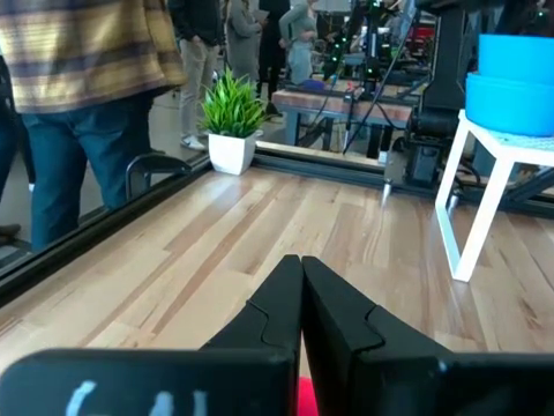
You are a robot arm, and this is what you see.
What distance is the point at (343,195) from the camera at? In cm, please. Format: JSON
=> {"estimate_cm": 62.6}
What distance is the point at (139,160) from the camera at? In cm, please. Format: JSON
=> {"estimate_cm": 59.0}
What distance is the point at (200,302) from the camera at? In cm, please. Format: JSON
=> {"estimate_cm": 35.1}
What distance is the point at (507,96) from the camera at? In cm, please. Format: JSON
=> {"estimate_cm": 39.8}
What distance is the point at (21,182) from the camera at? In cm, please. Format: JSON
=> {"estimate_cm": 253.1}
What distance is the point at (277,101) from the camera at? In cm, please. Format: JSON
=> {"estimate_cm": 182.2}
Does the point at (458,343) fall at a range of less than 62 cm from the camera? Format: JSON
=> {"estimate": true}
